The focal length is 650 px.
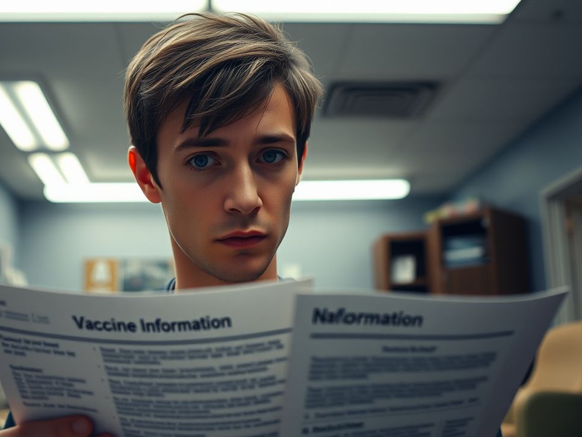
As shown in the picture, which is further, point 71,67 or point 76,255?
point 76,255

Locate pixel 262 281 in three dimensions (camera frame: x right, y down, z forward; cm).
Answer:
(-4, 9, 88)

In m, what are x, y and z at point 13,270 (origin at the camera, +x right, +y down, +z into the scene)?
(-2.73, 0.51, 6.30)

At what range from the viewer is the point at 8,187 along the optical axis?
6180mm

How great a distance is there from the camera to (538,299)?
67 centimetres

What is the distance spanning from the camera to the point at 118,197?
6339mm

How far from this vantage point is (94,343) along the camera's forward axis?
0.62 m

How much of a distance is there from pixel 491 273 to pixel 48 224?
440cm

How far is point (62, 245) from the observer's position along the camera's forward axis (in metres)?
6.71

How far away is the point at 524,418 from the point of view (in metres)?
3.45

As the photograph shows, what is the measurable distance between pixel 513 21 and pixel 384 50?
668mm

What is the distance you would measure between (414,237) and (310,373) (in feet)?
19.1

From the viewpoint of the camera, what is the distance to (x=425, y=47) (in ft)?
11.9

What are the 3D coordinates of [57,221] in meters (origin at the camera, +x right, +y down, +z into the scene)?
(-2.45, 0.03, 6.75)

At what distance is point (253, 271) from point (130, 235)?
6239mm

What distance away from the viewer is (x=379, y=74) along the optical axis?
393 cm

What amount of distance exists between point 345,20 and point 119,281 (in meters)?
4.30

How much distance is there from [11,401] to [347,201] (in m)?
6.31

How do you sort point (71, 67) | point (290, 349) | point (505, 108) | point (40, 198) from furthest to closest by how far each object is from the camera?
point (40, 198) → point (505, 108) → point (71, 67) → point (290, 349)

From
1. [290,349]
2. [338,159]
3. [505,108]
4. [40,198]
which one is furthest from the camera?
[40,198]

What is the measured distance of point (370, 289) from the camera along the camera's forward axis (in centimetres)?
699

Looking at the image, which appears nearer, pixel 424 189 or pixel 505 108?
pixel 505 108

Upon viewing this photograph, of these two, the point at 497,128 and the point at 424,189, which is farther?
the point at 424,189
